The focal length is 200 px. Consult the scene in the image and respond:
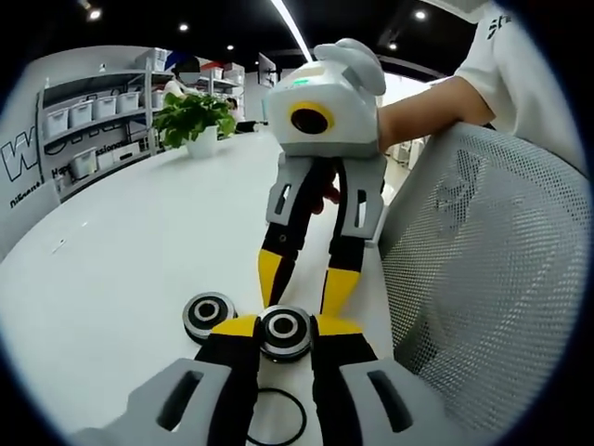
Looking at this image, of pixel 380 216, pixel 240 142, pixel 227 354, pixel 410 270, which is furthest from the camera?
pixel 240 142

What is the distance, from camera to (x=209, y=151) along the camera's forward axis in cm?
73.2

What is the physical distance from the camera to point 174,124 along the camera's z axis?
0.600 m

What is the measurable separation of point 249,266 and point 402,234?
18.2 cm

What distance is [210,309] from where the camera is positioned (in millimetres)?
126

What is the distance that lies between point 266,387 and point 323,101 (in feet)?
0.578

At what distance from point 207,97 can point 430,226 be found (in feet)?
2.865

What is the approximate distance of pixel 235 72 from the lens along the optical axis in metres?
3.332

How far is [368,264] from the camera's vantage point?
199 millimetres

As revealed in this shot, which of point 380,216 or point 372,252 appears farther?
point 372,252

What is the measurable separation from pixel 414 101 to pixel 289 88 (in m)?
0.199

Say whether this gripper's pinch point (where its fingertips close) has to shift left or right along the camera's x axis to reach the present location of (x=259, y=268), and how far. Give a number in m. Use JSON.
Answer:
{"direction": "left", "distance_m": 0.030}

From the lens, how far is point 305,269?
193 millimetres

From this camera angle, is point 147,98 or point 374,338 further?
point 147,98

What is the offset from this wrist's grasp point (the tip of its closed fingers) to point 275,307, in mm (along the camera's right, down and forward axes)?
(-17, 0, 19)

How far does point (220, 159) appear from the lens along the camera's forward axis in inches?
25.68

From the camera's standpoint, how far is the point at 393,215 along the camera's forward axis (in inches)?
9.72

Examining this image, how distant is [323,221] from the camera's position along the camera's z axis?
0.904 feet

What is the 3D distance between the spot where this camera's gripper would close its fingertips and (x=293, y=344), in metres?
0.018

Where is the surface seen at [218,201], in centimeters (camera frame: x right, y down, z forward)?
(-13.4, -4.5, 33.4)

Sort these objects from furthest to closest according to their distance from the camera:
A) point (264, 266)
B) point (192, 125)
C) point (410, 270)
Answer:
point (192, 125), point (410, 270), point (264, 266)

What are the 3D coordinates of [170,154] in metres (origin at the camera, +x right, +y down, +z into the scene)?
(-0.713, -0.415, 0.922)

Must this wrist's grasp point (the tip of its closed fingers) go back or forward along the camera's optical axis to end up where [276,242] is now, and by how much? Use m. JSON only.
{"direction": "forward", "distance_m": 0.032}

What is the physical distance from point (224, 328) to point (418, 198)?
24.1 centimetres

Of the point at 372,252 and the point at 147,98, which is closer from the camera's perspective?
the point at 372,252

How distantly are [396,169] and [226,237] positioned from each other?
14.514ft

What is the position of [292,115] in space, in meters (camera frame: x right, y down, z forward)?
(0.000, -0.067, 0.105)
